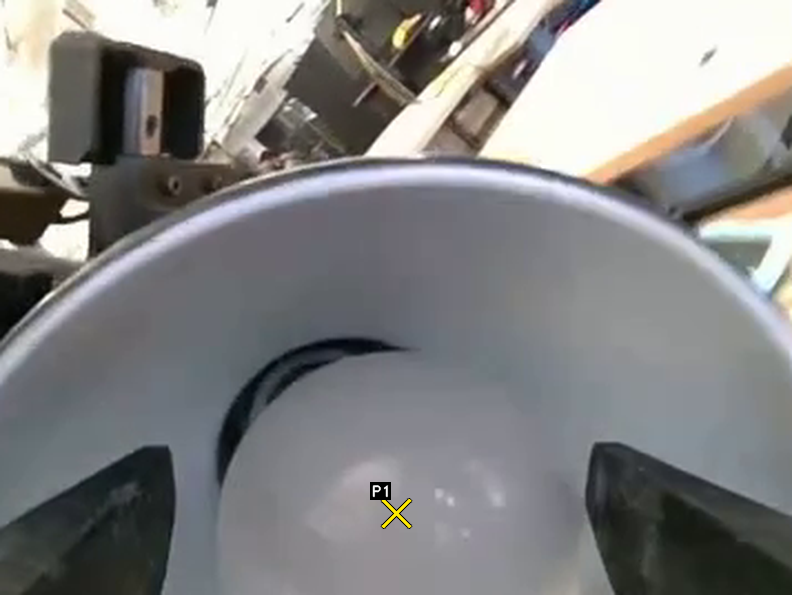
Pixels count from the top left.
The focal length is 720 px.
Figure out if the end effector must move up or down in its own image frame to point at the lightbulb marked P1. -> down
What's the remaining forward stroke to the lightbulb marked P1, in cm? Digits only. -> 1.7
